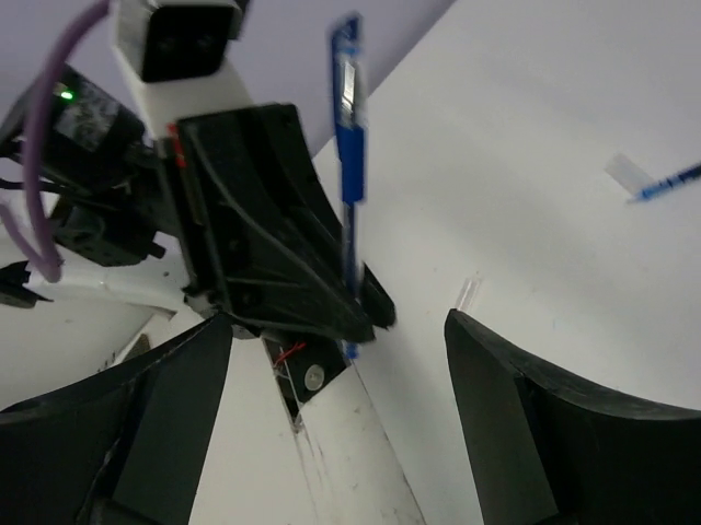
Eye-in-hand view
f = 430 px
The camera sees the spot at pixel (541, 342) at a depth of 34.2 cm.
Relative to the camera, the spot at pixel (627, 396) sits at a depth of 7.9 cm.
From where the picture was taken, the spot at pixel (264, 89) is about 62.6 cm away.
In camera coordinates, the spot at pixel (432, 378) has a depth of 39.5 cm.
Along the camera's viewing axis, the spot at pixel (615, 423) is 5.5 cm out.
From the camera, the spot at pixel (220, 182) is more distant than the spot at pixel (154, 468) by 9.4 cm.
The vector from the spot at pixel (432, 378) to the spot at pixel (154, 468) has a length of 32.8 cm.
